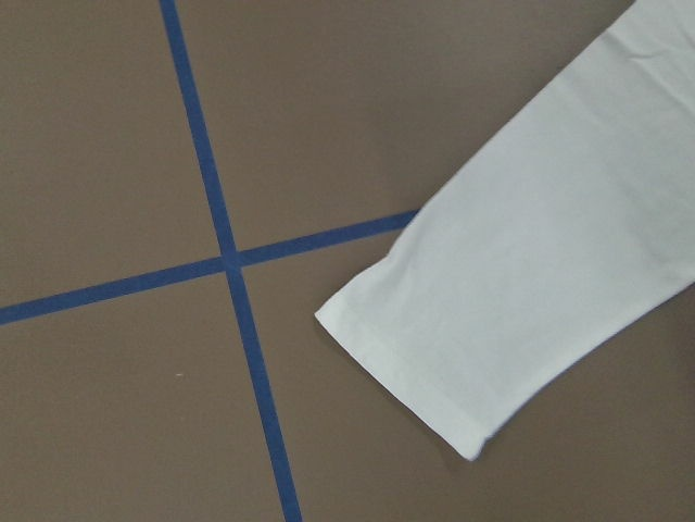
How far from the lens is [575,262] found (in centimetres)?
33.8

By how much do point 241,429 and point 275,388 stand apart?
30 mm

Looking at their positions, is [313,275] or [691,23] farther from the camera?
[691,23]

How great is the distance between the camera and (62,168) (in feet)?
1.02

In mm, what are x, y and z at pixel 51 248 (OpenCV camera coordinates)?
(-179, -9, 304)

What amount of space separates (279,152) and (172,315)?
0.402 feet

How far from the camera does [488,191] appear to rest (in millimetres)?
337

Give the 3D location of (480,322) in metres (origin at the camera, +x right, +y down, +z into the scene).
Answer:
(0.085, 0.037, 0.325)

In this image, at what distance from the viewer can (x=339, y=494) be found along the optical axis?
30.4cm

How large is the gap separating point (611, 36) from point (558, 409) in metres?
0.27

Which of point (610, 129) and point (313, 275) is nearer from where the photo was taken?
point (313, 275)

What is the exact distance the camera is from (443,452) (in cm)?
31.4

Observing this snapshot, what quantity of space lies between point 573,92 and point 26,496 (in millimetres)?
430

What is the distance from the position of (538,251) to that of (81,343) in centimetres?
29.1

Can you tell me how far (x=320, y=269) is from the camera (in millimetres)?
321

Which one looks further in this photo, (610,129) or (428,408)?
(610,129)

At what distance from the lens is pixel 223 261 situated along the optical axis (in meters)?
0.31

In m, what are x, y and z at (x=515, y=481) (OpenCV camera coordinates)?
(0.105, 0.136, 0.316)

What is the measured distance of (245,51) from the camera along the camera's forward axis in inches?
13.12

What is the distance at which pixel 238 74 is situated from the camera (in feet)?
1.08

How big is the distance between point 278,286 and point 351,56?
163 millimetres
